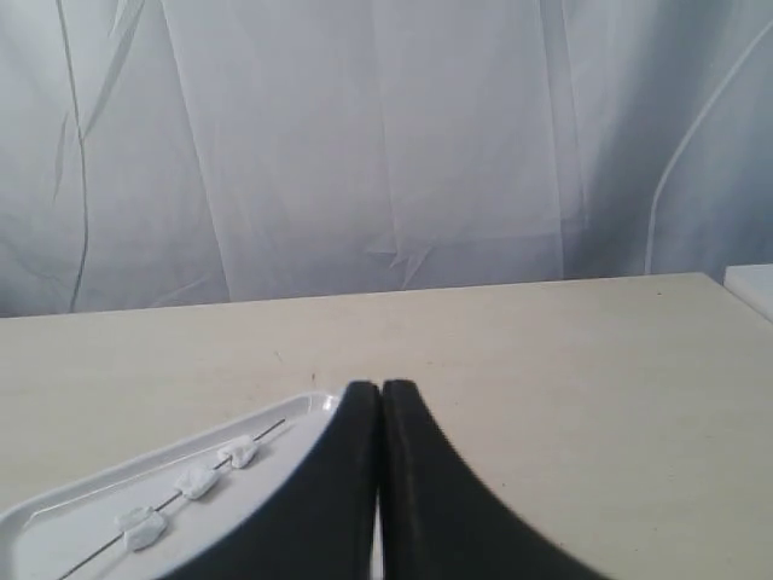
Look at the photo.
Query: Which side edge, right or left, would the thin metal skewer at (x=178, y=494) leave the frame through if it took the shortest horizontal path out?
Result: Left.
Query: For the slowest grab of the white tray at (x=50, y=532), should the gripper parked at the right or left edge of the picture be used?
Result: Right.
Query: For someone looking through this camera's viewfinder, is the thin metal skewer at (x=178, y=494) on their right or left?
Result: Left.
